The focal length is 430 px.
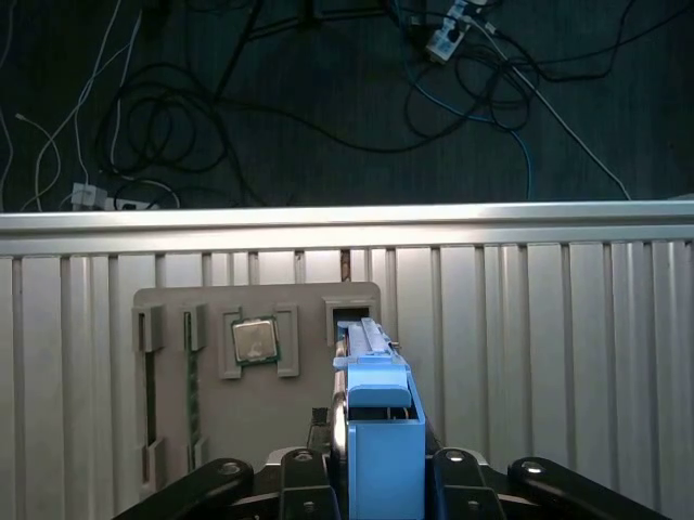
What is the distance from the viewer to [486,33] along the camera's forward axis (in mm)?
1281

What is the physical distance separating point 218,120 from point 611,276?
1119mm

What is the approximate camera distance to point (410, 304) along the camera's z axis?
14.92 inches

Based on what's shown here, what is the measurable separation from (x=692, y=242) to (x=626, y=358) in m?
0.13

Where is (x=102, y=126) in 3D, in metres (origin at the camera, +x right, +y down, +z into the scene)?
(-0.698, -0.398, 1.213)

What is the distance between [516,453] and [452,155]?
1.03 m

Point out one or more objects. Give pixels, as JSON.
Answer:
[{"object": "disk", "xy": [363, 340]}]

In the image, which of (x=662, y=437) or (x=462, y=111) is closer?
(x=662, y=437)

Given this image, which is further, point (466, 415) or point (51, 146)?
point (51, 146)

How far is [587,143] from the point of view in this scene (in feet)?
4.24

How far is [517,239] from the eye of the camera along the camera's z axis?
386 millimetres

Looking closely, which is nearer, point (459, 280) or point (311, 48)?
point (459, 280)

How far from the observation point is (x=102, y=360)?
1.190 ft

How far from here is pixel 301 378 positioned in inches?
14.22

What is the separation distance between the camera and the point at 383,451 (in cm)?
11.2

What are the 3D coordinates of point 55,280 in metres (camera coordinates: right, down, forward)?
(-0.249, 0.013, 0.362)

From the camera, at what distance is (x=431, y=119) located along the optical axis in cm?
126.9

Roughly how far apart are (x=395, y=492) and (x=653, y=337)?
0.39 metres
